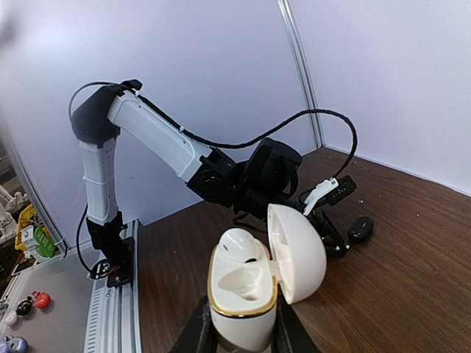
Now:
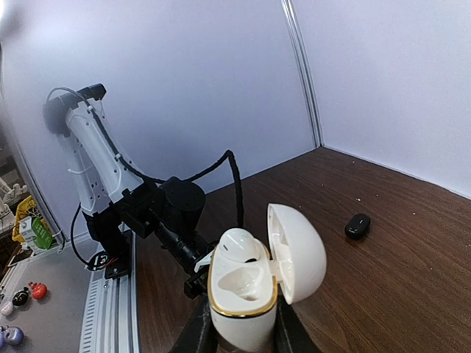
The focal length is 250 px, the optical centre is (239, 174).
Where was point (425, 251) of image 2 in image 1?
[429, 254]
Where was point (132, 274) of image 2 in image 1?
[134, 282]
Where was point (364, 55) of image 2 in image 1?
[363, 54]
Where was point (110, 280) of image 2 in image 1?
[113, 289]
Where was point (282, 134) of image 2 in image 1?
[283, 135]
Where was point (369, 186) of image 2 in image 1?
[372, 187]
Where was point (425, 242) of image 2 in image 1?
[430, 244]
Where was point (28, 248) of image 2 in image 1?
[31, 256]
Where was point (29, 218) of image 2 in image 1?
[31, 226]
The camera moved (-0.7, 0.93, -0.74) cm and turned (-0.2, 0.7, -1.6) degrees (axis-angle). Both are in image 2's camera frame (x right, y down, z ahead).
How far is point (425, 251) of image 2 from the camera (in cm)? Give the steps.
Match in image 1: (429, 254)
Lens distortion: too large to triangulate
Depth: about 33.1 cm
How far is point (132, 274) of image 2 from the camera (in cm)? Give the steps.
Match in image 1: (134, 282)
Lens distortion: too large to triangulate
Depth: about 49.1 cm
